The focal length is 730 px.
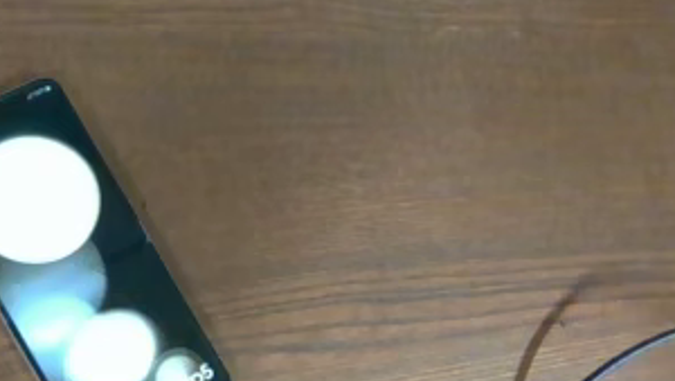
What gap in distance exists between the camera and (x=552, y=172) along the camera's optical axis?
0.444 metres

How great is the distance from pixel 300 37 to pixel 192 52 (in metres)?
0.062

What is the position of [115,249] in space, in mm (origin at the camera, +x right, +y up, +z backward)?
(-98, -26, -313)

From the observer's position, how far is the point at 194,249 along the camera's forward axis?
0.336m

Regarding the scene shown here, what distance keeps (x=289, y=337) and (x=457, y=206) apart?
4.87 inches

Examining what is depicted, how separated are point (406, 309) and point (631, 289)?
0.154 m

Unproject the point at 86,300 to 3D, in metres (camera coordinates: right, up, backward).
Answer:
(-0.108, -0.047, -0.302)

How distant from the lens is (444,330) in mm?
384

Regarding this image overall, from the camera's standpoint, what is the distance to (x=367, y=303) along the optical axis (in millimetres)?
369

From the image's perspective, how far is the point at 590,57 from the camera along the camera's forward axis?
0.483 m

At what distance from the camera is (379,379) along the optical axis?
361 mm

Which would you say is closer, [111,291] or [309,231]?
[111,291]

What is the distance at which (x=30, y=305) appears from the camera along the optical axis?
0.291 m

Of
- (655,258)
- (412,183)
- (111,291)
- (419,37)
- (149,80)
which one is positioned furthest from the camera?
(655,258)

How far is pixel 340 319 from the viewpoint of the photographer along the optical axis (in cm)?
36.0

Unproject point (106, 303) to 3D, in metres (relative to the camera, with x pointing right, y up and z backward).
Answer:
(-0.100, -0.049, -0.306)

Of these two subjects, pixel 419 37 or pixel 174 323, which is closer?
pixel 174 323

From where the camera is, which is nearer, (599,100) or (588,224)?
(588,224)

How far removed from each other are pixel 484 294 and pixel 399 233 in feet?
0.194

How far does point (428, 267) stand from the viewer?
0.390 metres

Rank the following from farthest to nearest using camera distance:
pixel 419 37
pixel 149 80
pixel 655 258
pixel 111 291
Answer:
1. pixel 655 258
2. pixel 419 37
3. pixel 149 80
4. pixel 111 291

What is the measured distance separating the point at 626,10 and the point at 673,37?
0.136 feet

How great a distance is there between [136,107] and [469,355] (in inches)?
8.31
